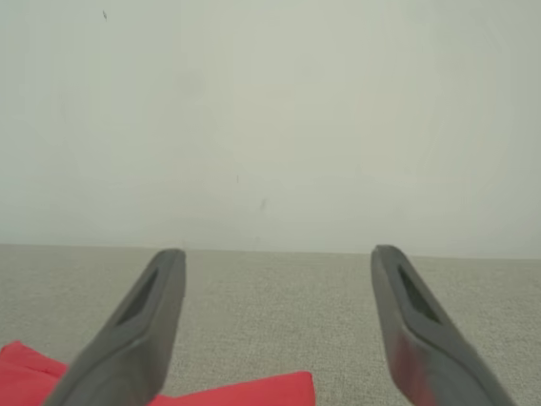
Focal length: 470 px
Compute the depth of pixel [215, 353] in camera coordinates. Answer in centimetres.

About 31.6 centimetres

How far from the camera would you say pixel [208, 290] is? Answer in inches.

About 15.9 inches

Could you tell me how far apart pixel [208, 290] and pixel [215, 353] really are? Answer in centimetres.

About 9.4 centimetres

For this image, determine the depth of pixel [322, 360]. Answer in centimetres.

About 30.3 centimetres

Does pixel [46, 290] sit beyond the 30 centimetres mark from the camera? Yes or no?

Yes

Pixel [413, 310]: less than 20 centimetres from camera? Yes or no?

Yes

